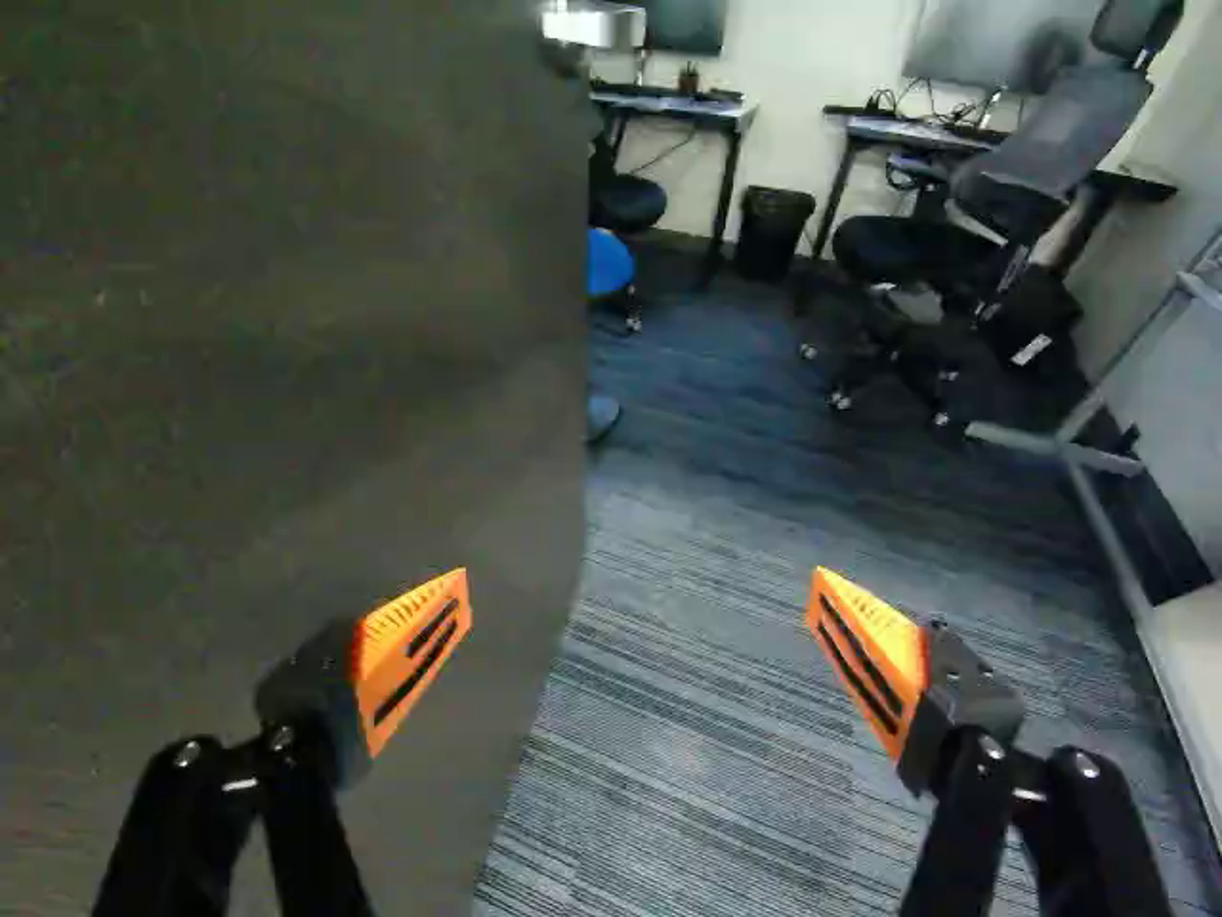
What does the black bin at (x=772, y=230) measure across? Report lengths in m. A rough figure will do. 0.33
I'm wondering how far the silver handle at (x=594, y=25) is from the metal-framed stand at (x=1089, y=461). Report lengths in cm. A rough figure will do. 193
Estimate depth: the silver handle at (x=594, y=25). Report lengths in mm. 348
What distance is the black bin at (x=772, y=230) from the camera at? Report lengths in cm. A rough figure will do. 239
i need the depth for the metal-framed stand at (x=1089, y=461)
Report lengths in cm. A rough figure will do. 147
